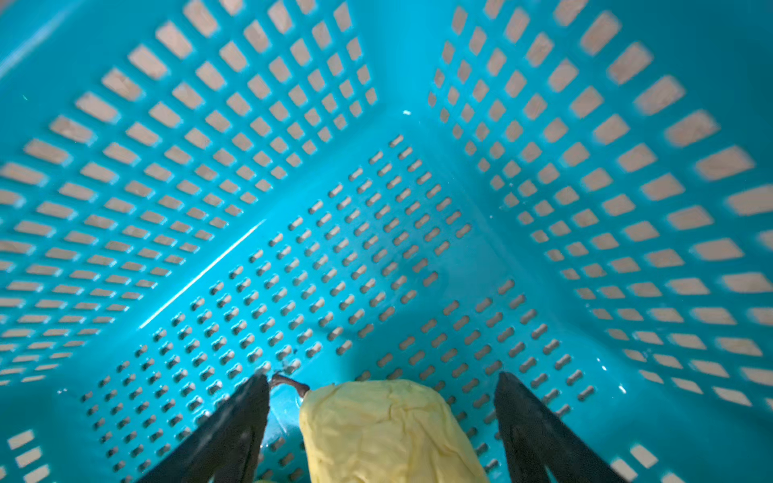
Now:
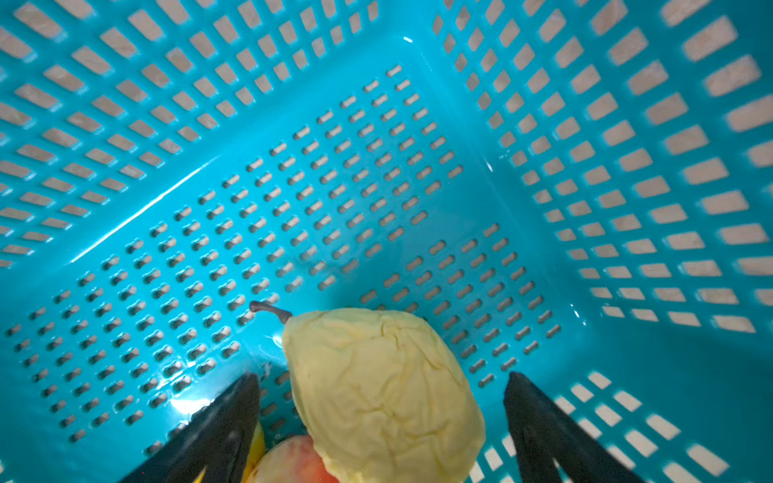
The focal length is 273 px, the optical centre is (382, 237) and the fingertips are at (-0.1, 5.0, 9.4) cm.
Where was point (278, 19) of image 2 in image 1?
[286, 123]
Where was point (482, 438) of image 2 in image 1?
out of view
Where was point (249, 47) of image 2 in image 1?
[262, 149]
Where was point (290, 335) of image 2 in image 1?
[305, 414]
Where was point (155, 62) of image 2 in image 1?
[186, 178]
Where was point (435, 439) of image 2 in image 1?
out of view
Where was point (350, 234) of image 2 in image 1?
[364, 299]
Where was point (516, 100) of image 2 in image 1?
[513, 165]
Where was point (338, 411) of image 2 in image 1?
out of view
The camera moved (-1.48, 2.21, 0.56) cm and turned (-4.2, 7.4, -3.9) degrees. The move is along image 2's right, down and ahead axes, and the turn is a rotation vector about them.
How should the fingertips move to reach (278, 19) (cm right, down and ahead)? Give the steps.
Match in image 1: (286, 123)
Lens distortion: small
Corrected for the turn = (286, 123) rotated by (4.2, -7.4, 3.9) degrees = (250, 83)
Shift in y = 83 − 19 = 64 px
Pixels from centre = 83 − 237 = -154 px
Depth = (focal length × move down − pixels from centre × move ahead) / shift = (273 × 2.21 − (-154) × 0.56) / 64 = (603.33 − (-86.24)) / 64 = 689.57 / 64 = 10.8 cm
Right of the camera ≈ -4.1 cm
Down from the camera ≈ -8.1 cm
From the fingertips = (right, down, depth) − fingertips = (-4.1, -8.1, 10.8) − (-0.1, 5.0, 9.4) = (-4.0, -13.1, 1.4) cm
Between the fingers? no
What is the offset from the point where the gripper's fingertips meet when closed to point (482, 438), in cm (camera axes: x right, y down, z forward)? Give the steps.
Match in image 1: out of view, so can't triangulate
Estimated depth ≈ 10.2 cm
Right of the camera ≈ 3.8 cm
Down from the camera ≈ 7.1 cm
From the fingertips = (right, down, depth) − fingertips = (3.8, 7.1, 10.2) − (-0.1, 5.0, 9.4) = (3.9, 2.1, 0.8) cm
Between the fingers? no
